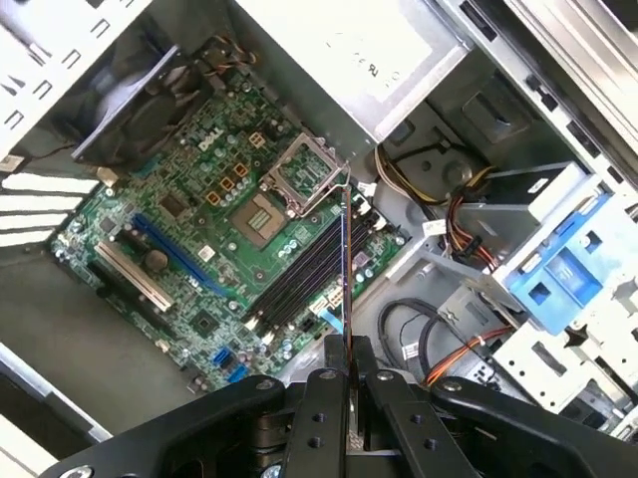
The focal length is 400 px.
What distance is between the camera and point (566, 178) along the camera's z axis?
238 millimetres

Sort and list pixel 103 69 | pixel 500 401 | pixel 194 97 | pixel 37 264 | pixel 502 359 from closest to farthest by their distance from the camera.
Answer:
pixel 500 401
pixel 103 69
pixel 502 359
pixel 194 97
pixel 37 264

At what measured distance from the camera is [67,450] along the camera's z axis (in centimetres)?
22.6

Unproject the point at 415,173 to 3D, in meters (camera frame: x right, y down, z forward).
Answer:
(0.094, -0.069, 0.387)

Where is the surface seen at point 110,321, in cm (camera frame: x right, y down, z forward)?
(-19.4, 7.2, 36.2)

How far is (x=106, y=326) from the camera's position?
0.352 metres

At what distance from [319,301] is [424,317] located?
0.114 metres

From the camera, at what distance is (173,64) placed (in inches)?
9.02

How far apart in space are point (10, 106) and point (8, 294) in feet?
0.524

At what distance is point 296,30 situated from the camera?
22.3 centimetres

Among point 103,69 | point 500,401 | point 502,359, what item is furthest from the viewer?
point 502,359

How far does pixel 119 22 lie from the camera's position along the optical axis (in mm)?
203

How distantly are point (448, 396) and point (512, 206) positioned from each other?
7.56 inches

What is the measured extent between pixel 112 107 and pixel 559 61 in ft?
0.827

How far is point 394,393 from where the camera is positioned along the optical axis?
0.107 metres

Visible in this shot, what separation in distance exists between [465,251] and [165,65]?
0.282 metres

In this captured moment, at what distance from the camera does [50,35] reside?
201 millimetres

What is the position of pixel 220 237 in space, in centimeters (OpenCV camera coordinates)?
(-9.4, -0.6, 37.5)

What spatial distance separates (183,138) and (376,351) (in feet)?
0.922

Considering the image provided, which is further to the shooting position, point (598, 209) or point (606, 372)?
point (606, 372)

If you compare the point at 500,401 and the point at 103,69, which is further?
the point at 103,69

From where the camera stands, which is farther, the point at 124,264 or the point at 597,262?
the point at 124,264

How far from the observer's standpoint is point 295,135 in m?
0.367
